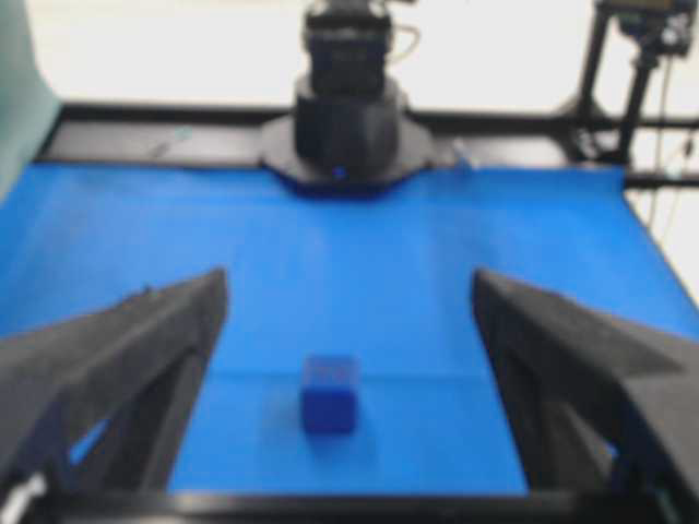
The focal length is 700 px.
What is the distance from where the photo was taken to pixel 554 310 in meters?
0.123

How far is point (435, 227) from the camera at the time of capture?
726mm

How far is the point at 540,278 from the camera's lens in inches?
25.93

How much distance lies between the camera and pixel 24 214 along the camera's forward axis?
73.3cm

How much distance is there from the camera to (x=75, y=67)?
254.8 cm

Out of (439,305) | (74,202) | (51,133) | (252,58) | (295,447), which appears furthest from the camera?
(252,58)

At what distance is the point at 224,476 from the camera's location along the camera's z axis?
1.514 ft

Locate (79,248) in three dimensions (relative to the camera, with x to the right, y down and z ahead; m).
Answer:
(-0.254, -0.009, 0.683)

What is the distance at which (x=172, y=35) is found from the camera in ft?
9.445

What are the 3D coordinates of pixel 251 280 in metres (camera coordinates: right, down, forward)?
(-0.080, 0.021, 0.646)

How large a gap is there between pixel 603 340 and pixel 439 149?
79.5cm

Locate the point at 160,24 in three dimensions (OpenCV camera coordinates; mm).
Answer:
(-766, -1005, 2993)

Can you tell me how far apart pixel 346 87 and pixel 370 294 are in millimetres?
259

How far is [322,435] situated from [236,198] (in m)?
0.348

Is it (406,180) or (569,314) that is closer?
(569,314)

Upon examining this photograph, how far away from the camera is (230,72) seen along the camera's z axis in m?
2.529

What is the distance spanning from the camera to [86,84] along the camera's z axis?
7.849ft

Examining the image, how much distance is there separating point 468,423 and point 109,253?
0.381 metres

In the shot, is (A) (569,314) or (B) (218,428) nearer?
(A) (569,314)

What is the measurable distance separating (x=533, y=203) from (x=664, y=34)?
23.0 cm

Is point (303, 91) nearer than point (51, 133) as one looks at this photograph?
Yes

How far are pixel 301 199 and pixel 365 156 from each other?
0.280ft

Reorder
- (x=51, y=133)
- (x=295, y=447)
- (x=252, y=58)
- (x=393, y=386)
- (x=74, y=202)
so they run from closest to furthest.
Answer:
1. (x=295, y=447)
2. (x=393, y=386)
3. (x=74, y=202)
4. (x=51, y=133)
5. (x=252, y=58)
